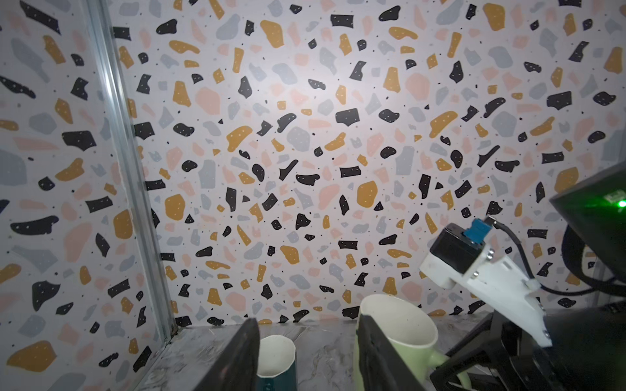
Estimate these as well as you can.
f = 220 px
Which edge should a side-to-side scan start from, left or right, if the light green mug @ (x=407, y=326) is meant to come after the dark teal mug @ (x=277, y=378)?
left
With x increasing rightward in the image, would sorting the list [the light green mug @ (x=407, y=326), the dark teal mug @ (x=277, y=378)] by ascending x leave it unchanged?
no
